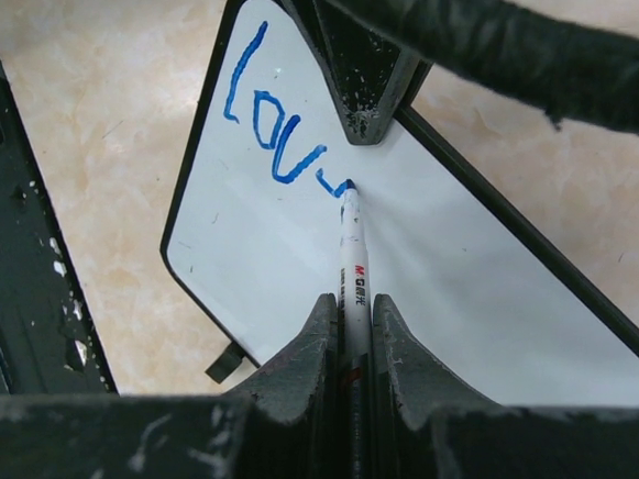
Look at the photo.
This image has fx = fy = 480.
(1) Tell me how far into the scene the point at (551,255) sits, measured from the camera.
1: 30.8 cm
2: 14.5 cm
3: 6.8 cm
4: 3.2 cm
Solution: 2
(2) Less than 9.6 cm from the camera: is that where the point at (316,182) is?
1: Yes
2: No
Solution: 2
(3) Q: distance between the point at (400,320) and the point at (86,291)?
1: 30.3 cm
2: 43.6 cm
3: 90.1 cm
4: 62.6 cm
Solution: 1
